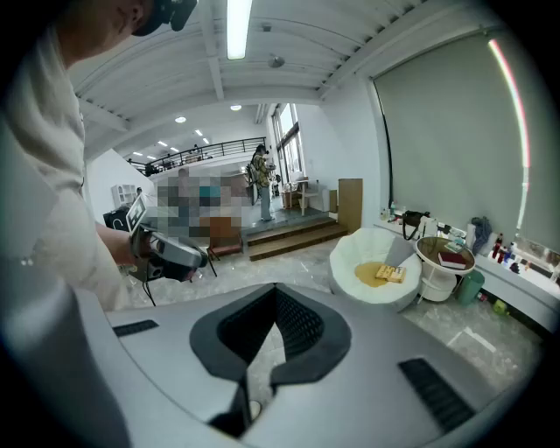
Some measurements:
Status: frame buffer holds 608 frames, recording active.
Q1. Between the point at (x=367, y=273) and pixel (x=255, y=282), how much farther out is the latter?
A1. ~51 centimeters

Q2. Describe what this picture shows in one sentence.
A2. A fisheye view over a grey gripper shows a bright, white-walled room with a person close by on the left, wooden steps, a white round chair, a small round table and a cluttered counter.

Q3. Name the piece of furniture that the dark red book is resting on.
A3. The small round table

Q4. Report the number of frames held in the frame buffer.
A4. 608 frames

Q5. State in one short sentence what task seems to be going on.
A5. Someone close to the camera seems to be operating or setting up the gripper, but no object is being grasped yet.

